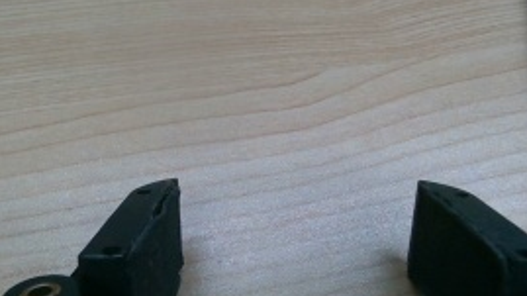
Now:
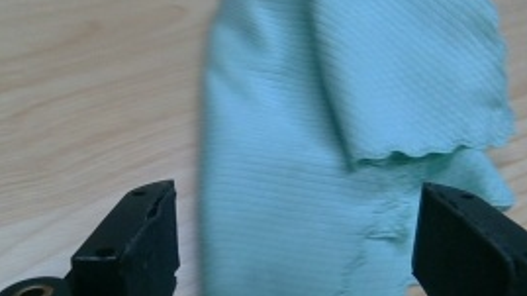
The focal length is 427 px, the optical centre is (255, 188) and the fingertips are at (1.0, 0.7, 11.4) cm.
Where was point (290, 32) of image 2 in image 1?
out of view
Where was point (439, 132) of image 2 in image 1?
out of view
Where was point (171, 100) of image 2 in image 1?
out of view
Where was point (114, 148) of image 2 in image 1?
[442, 16]
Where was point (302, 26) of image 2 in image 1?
out of view
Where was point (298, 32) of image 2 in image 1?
out of view
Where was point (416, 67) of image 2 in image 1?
out of view
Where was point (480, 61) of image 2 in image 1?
out of view
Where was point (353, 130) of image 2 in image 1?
out of view
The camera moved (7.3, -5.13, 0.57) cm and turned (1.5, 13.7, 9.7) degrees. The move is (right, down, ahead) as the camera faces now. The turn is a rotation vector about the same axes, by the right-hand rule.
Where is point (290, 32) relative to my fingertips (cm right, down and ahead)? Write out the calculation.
Same point in image 1: out of view, so can't triangulate
Depth by eye ≈ 18.1 cm
Right of the camera = (x - centre x) * depth / focal length = (290 - 255) * 18.1 / 427 = 1.5 cm
Down from the camera = (y - centre y) * depth / focal length = (32 - 188) * 18.1 / 427 = -6.6 cm
From the fingertips = (right, down, depth) - fingertips = (1.5, -6.6, 18.1) - (1.0, 0.7, 11.4) = (0.5, -7.3, 6.7) cm
If I closed now, would that point be between the fingertips? no
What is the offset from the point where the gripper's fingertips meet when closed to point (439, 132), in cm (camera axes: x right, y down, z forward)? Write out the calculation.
Same point in image 1: out of view, so can't triangulate
Depth by eye ≈ 16.8 cm
Right of the camera = (x - centre x) * depth / focal length = (439 - 255) * 16.8 / 427 = 7.2 cm
Down from the camera = (y - centre y) * depth / focal length = (132 - 188) * 16.8 / 427 = -2.2 cm
From the fingertips = (right, down, depth) - fingertips = (7.2, -2.2, 16.8) - (1.0, 0.7, 11.4) = (6.2, -2.9, 5.4) cm
If I closed now, would that point be between the fingertips? no
